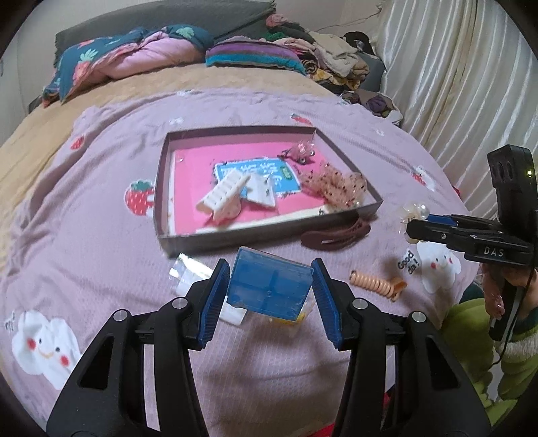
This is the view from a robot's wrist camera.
From this photo, how wide is the blue square box?
The real width of the blue square box is roughly 0.040 m.

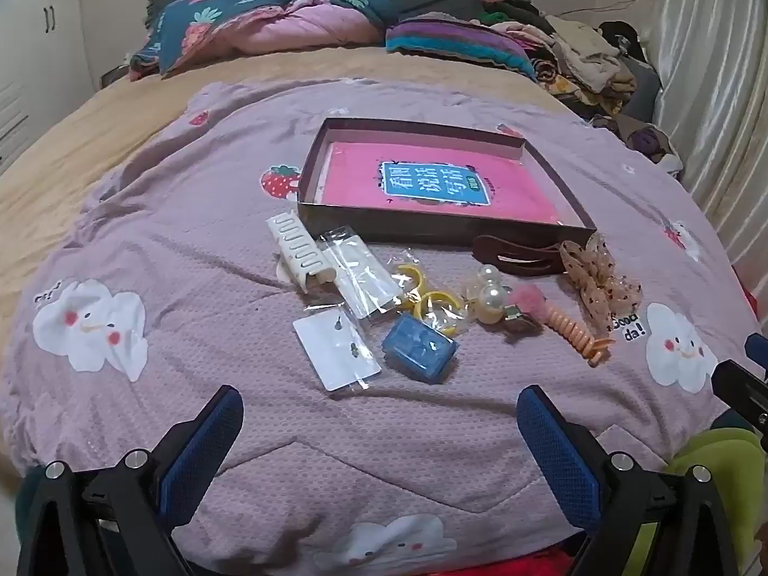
From this photo, how wide is the white card located at <337, 350>?
The real width of the white card located at <337, 350> is roughly 0.039 m.

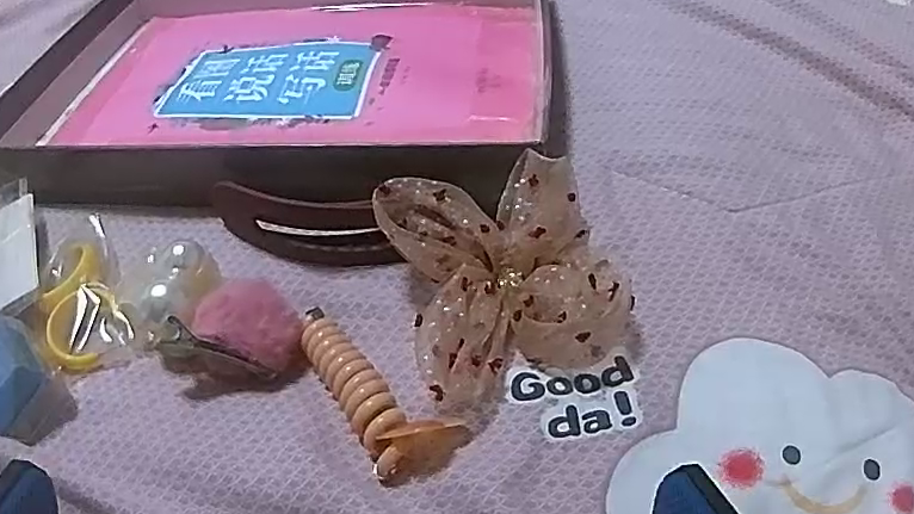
From this photo, how wide is the pink pompom?
The real width of the pink pompom is roughly 0.039 m.

